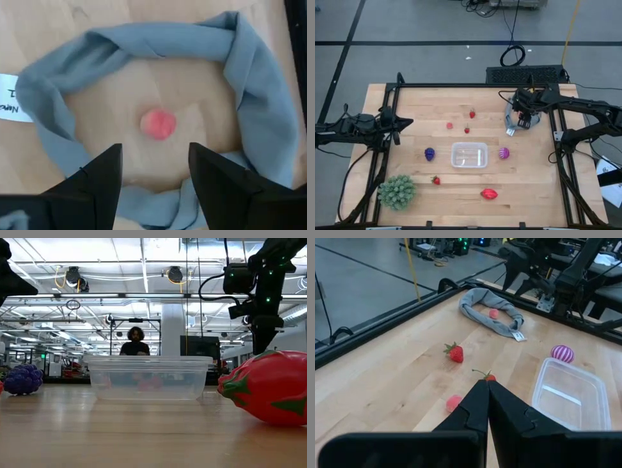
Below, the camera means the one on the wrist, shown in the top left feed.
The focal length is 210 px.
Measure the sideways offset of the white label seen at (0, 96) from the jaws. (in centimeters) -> Should be 11.6 centimeters left.
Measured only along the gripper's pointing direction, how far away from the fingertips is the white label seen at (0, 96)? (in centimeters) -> 6.1 centimeters ahead.
